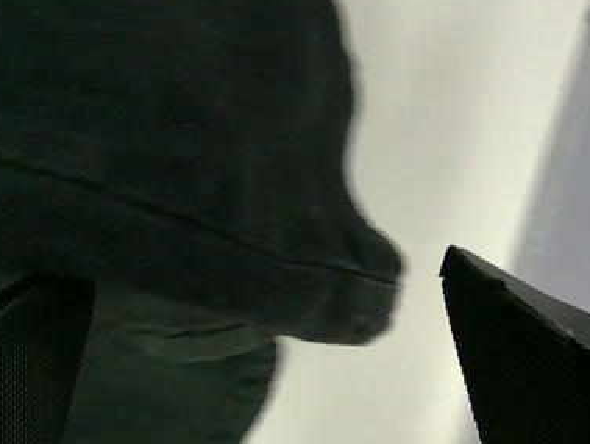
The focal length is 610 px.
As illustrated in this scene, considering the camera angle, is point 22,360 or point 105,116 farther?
point 105,116

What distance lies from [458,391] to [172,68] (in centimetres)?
25.3

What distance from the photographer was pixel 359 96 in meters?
0.271

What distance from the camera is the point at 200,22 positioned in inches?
7.79

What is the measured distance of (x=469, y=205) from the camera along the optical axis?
1.059 feet

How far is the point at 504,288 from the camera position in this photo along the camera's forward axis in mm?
120

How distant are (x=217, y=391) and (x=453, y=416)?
15.6 centimetres

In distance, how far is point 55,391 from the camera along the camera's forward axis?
0.410ft

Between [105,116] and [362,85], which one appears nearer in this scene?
[105,116]

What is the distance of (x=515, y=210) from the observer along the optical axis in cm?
34.0

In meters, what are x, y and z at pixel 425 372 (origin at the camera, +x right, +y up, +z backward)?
(0.070, -0.080, -0.335)

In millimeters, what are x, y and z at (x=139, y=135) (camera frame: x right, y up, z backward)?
(-46, 25, -176)

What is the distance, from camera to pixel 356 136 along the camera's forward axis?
27.9 cm

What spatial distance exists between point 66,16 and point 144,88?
31 millimetres

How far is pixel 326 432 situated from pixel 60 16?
231 millimetres

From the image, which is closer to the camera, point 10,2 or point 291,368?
point 10,2

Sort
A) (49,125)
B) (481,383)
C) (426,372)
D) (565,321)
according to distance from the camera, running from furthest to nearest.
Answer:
(426,372), (49,125), (481,383), (565,321)

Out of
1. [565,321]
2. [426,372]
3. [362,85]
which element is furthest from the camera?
[426,372]

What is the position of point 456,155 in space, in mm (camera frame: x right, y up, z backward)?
(82, 34, -311)

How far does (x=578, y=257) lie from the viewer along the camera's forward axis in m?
0.375

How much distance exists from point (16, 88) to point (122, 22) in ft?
0.128

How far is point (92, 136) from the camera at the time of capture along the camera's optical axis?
169 mm

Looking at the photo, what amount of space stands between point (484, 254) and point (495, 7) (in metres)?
0.129
